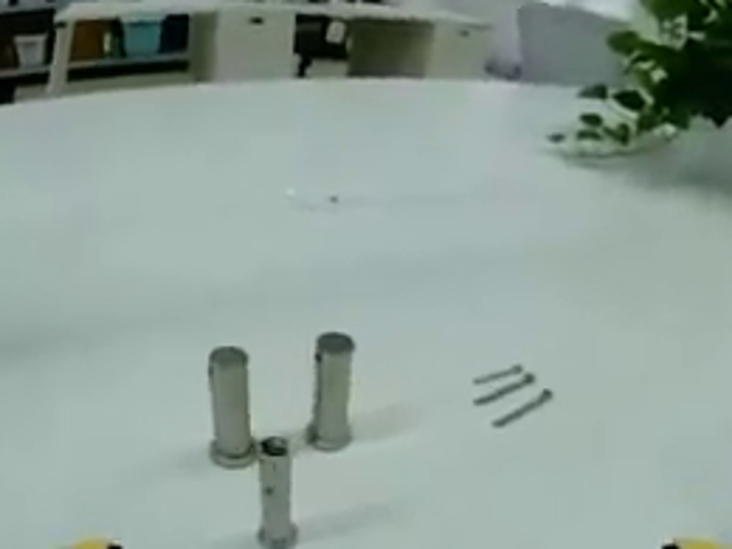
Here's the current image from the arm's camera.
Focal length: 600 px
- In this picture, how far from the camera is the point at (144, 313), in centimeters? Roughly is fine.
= 41
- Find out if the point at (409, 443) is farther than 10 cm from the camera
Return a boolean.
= true
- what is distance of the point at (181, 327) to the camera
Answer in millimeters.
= 396
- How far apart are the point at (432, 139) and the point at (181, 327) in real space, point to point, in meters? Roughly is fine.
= 0.56
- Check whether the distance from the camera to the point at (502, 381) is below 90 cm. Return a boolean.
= true
